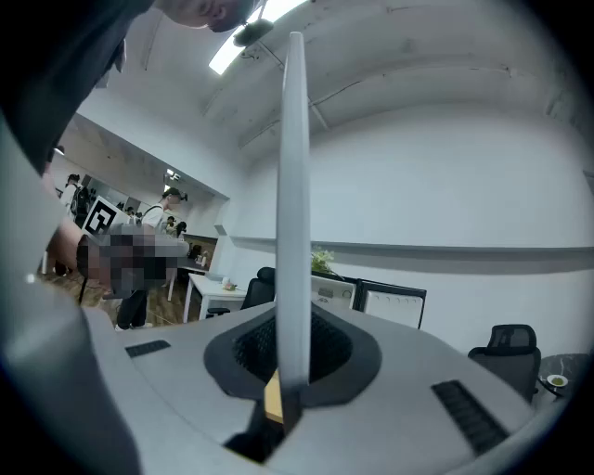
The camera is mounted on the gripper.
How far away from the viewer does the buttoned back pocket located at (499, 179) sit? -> I can't answer that: there isn't a buttoned back pocket in the photo.
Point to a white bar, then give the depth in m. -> (293, 204), 0.072 metres
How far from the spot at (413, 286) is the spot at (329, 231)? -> 0.762 metres.
